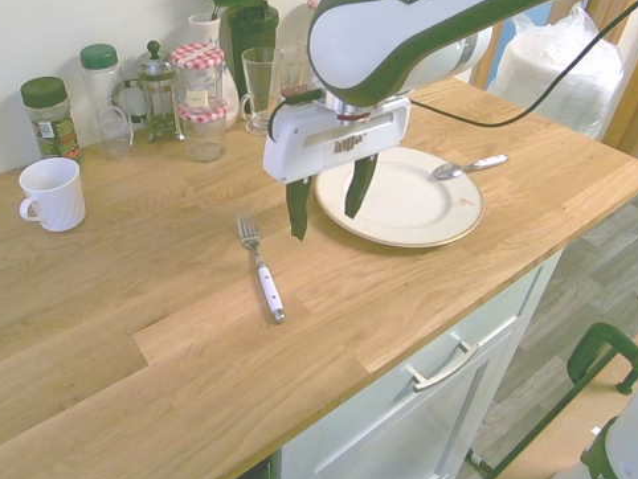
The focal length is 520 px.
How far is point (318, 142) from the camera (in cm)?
56.8
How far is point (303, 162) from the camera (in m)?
0.569
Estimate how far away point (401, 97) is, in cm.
58.7
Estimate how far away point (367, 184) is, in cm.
66.7
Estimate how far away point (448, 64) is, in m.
0.435
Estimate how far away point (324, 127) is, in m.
0.566
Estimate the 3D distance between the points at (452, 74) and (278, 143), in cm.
18.0
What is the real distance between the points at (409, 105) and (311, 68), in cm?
13.9
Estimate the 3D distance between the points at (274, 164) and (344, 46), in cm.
18.7
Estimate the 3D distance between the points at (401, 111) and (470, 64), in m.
0.158
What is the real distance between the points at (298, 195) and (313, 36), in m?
0.228
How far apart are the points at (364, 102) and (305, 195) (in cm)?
20.4
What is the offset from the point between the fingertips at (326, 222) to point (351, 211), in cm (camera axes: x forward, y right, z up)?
1.4, 3.5, 1.5
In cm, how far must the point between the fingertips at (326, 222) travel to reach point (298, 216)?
6.1
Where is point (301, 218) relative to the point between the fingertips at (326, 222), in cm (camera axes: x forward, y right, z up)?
-4.8, -3.7, 0.8
